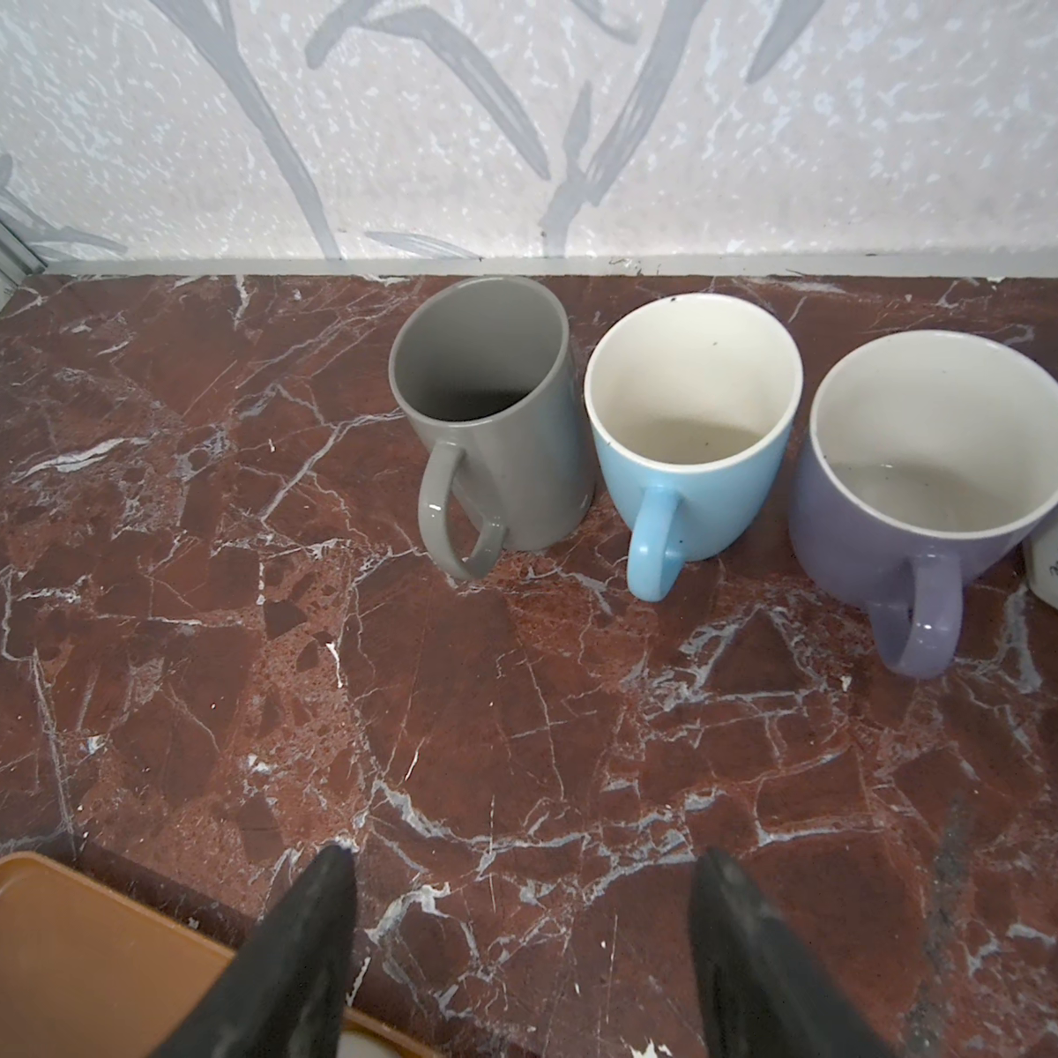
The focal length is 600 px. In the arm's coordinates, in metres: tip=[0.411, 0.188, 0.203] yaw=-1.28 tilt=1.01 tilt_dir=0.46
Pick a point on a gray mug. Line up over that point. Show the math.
Gray mug: at (479, 361)
Spot straight below the gripper: (620, 890)
Error right in the image ≈ -0.041 m
Error up in the image ≈ 0.216 m
Image right, in the arm's axes = (cos(yaw), sin(yaw)) = (cos(-1.28), sin(-1.28)) = (0.287, -0.958)
Image up, in the arm's axes = (-sin(yaw), cos(yaw)) = (0.958, 0.287)
Move = error right × image right + error up × image up = -0.041 × (0.287, -0.958) + 0.216 × (0.958, 0.287) = (0.195, 0.101) m
New position = tip + move = (0.411, 0.188) + (0.195, 0.101) = (0.606, 0.289) m
Length of the move = √(0.195² + 0.101²) = 0.220 m
Lined up to begin with (within 0.02 m)? 0.220 ≥ 0.02, so no
